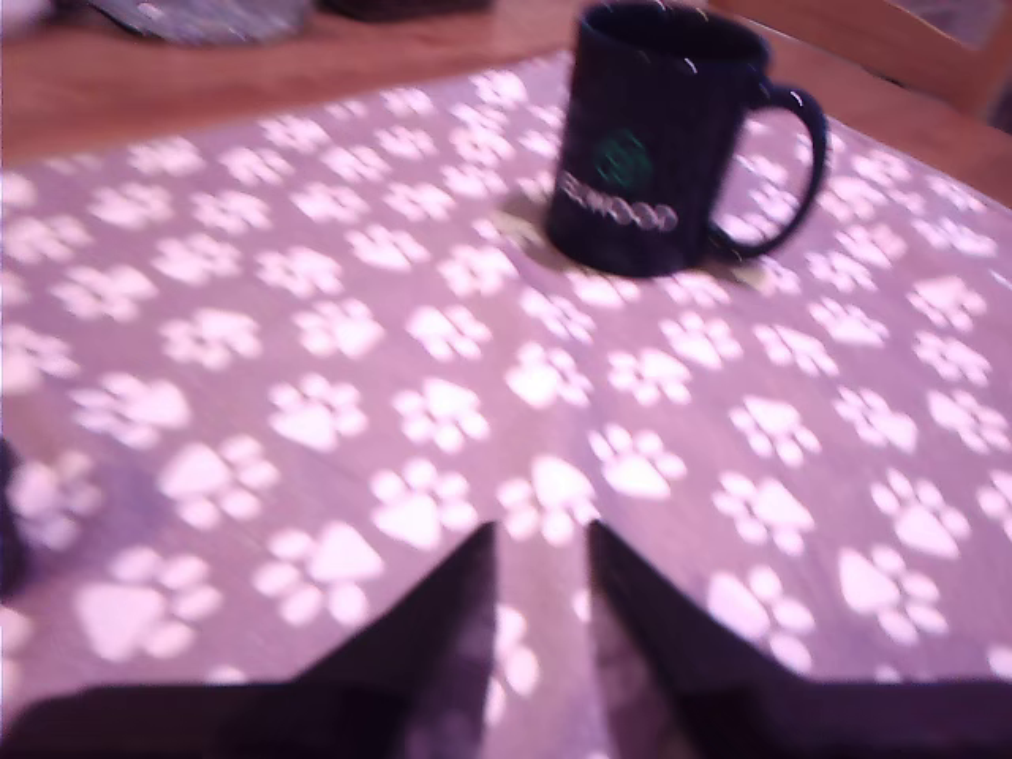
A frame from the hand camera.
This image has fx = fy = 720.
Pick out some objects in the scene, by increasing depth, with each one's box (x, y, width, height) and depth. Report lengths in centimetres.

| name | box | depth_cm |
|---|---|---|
| paw print cloth | [0, 55, 1012, 704] | 24.8 |
| dark object | [547, 2, 280, 275] | 27.5 |
| wooden chair | [708, 0, 304, 120] | 68.3 |

